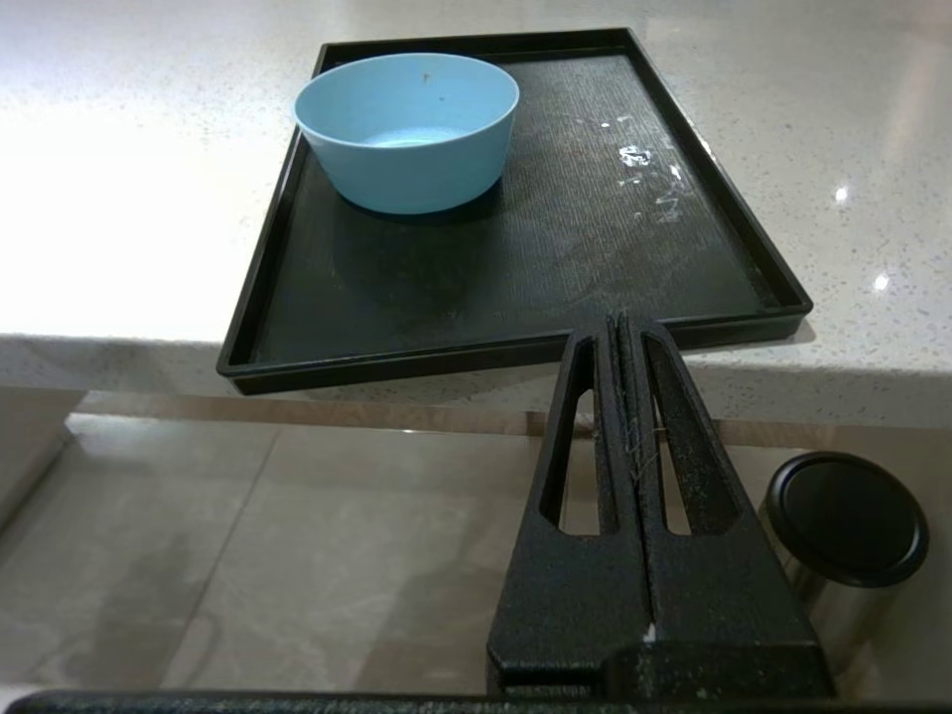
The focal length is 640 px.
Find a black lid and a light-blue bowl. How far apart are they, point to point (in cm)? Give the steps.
Black lid: at (844, 511), depth ≈ 83.9 cm
Light-blue bowl: at (402, 114), depth ≈ 39.7 cm
Offset in the image plane ≈ 59.3 cm
Depth offset = 83.9 − 39.7 = 44.2 cm
Total distance = √(offset in the image plane² + depth offset²) = √(59.3² + 44.2²) = 74.0 cm
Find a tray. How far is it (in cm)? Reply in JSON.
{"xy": [610, 228], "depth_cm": 33.2}
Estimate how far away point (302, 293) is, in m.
0.298
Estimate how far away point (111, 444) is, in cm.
130.6
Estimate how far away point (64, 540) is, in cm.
114.9
